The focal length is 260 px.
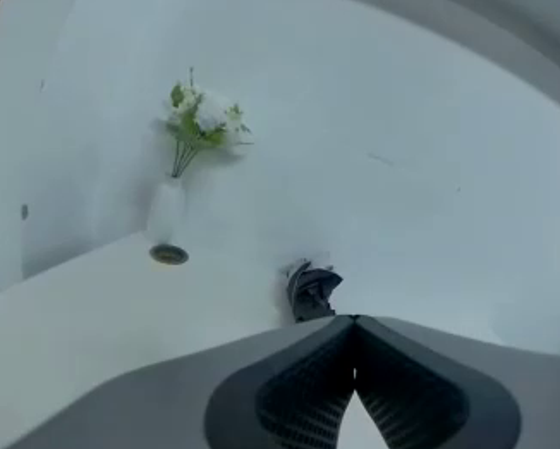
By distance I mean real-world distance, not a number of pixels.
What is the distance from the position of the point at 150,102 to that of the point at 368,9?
1.584 ft

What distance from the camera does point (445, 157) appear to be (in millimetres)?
417

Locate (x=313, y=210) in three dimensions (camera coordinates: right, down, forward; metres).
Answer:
(0.062, -0.025, 0.488)

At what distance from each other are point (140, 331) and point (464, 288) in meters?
0.584

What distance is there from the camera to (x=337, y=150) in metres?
0.455

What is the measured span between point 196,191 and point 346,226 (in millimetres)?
300

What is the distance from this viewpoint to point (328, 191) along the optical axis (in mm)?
474

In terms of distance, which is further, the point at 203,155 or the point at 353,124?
the point at 203,155

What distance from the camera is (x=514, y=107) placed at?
357 millimetres

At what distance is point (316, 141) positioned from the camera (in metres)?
0.458

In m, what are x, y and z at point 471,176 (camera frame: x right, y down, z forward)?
(0.375, -0.089, 0.413)

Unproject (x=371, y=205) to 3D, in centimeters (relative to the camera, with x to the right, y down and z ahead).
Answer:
(17.1, -3.4, 46.5)

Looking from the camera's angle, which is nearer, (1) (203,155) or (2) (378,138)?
(2) (378,138)

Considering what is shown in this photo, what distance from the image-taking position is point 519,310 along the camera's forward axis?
1.498ft

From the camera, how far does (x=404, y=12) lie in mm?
365

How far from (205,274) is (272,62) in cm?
40.0

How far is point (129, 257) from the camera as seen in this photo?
1.386ft

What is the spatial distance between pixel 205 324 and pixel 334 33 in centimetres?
52.9

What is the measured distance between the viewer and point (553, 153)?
0.355 metres

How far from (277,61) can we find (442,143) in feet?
1.179
